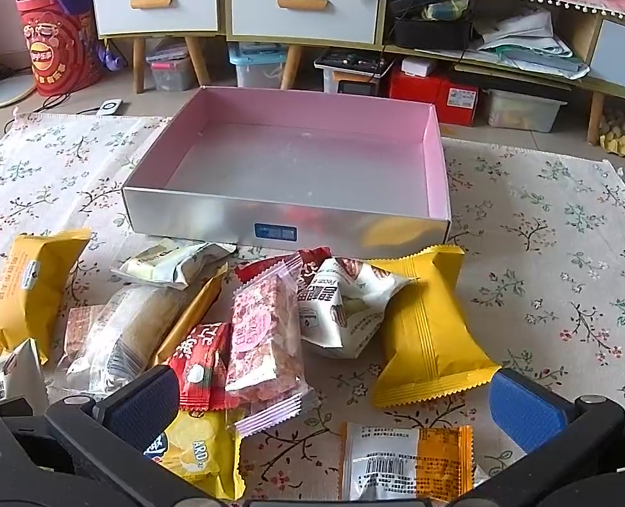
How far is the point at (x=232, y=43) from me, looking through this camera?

That's 119 cm.

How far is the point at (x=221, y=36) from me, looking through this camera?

That's 119 cm.

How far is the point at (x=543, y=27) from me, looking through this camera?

That's 97 cm.

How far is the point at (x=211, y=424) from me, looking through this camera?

That's 23 cm.

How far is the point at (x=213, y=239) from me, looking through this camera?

That's 34 cm.

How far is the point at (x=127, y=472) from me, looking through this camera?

That's 6 cm.

